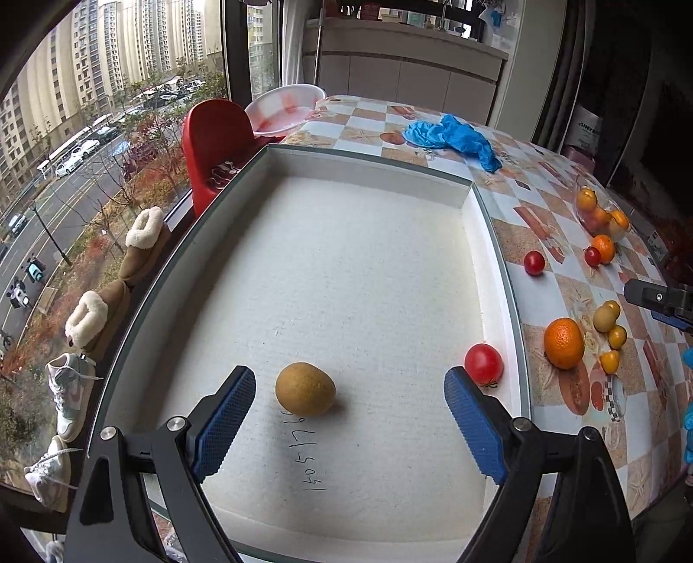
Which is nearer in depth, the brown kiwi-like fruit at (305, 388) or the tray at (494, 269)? brown kiwi-like fruit
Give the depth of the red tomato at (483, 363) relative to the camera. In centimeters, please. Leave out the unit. 13.2
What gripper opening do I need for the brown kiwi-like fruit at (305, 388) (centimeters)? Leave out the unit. 2.8
